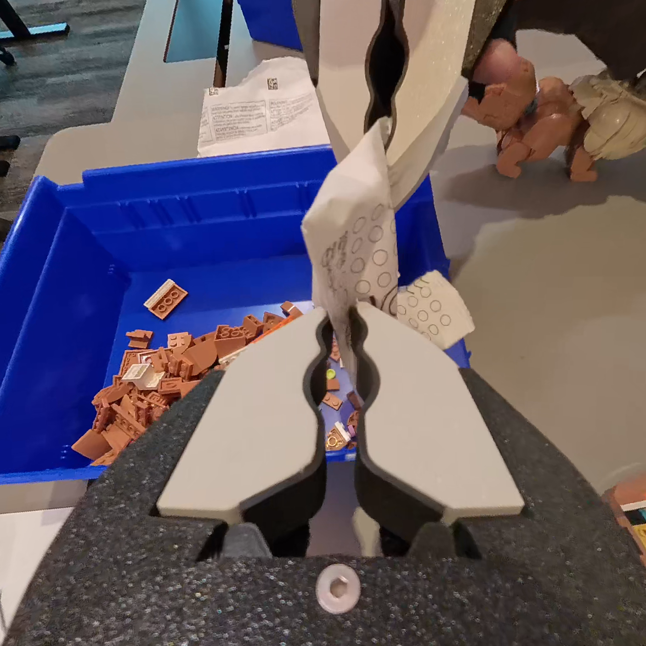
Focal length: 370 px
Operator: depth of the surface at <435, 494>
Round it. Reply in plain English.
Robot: Approximately 6 cm.
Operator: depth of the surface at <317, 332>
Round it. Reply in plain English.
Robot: Estimated at 11 cm.
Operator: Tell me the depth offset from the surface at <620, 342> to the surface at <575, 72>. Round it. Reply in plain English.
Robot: Roughly 15 cm.
